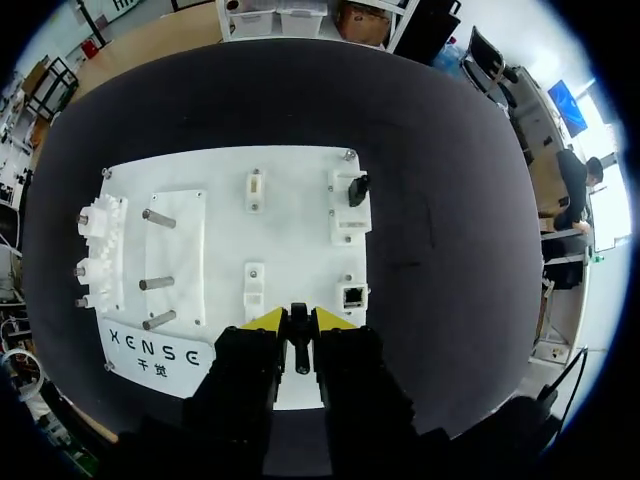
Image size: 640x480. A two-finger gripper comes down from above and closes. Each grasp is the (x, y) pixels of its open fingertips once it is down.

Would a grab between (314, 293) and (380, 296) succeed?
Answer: Yes

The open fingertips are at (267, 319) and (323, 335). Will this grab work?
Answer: No

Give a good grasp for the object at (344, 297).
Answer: [[322, 296], [374, 293]]

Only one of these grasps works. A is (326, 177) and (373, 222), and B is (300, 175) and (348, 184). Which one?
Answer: A

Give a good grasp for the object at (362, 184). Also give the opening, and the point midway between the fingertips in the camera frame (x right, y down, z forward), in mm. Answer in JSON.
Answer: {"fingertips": [[321, 195], [381, 200]], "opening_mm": 49, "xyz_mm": [34, -27, 157]}

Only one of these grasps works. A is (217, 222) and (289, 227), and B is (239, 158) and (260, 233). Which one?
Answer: B

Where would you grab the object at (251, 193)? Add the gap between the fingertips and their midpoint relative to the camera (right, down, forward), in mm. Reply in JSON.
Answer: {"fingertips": [[235, 191], [276, 192]], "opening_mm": 35, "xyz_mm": [-44, -35, 172]}

